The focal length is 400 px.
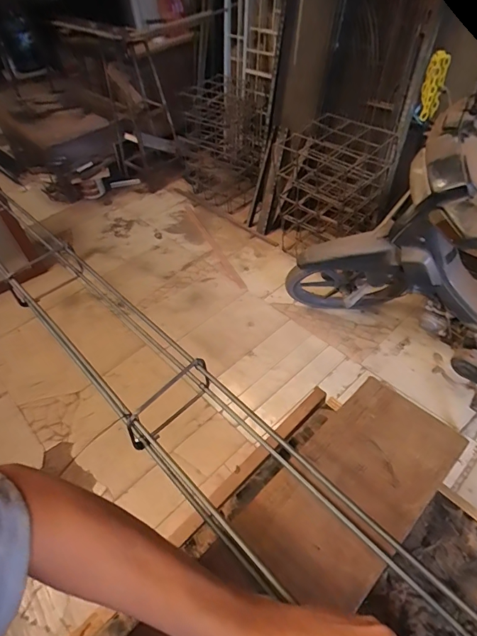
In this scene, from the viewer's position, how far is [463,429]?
61.56 inches

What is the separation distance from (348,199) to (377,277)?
1.823 ft

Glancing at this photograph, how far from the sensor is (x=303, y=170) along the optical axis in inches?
86.67

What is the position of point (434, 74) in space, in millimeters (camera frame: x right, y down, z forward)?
(751, -933, 1536)

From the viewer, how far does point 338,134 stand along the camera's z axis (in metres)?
2.158

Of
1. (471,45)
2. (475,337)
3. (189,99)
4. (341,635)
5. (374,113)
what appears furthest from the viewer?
(189,99)

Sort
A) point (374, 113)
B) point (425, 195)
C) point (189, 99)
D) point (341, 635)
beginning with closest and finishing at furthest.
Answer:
point (341, 635), point (425, 195), point (374, 113), point (189, 99)

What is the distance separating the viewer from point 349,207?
196.8 cm

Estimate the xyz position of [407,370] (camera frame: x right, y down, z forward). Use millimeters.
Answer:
(749, 232, 1783)

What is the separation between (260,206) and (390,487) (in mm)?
2306

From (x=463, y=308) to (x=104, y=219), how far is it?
2.267 metres

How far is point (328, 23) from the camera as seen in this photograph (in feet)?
7.122

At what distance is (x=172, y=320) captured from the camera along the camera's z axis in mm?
2067

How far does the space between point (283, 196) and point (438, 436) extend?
2.004 meters

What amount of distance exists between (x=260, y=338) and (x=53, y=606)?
1283 mm

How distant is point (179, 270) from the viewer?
94.24 inches

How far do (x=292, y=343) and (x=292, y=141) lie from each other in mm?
1070

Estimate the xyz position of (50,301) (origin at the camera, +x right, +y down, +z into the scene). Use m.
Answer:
(-1.056, -0.093, 2.249)

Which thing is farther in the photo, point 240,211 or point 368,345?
point 240,211

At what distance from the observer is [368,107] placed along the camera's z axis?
210.8 centimetres

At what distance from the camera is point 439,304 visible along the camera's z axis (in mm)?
1481

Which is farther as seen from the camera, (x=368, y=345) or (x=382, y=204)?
(x=382, y=204)

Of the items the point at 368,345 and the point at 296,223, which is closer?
the point at 368,345
